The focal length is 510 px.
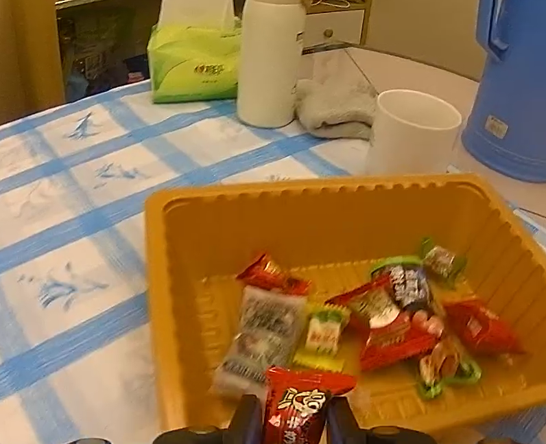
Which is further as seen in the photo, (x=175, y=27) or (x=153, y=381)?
(x=175, y=27)

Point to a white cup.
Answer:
(415, 133)

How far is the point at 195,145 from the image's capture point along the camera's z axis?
546 millimetres

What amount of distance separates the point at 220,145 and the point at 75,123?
0.187 meters

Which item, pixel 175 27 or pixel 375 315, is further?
pixel 175 27

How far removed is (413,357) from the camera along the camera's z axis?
32.7 centimetres

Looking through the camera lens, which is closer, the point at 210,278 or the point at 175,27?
the point at 210,278

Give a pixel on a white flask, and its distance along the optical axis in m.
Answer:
(271, 48), 0.530 m

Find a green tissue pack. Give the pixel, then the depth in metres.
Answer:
[192,61], 0.599 metres

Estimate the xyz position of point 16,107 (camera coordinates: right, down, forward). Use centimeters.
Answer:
(-72.9, -34.3, 131.0)

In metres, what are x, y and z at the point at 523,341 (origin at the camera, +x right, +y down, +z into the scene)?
(0.182, 0.084, 0.334)

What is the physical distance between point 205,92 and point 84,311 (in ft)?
1.158

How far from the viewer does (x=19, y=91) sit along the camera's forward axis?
4.244 feet

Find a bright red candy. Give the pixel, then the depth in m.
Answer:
(300, 418), 0.143 m

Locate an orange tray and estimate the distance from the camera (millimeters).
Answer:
[515, 232], 358 millimeters

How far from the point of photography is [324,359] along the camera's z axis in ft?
1.071

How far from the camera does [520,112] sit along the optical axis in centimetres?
51.9

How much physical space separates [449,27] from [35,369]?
4.140ft

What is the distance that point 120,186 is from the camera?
47.9cm

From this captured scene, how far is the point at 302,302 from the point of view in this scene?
1.133 feet

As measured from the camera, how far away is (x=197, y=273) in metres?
0.378

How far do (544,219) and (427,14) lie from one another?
957 millimetres
